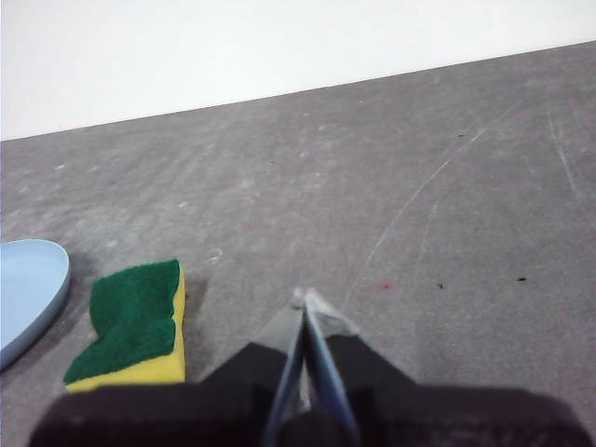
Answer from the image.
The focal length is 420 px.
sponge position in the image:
[136, 320]
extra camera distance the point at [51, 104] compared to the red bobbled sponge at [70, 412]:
not in the image
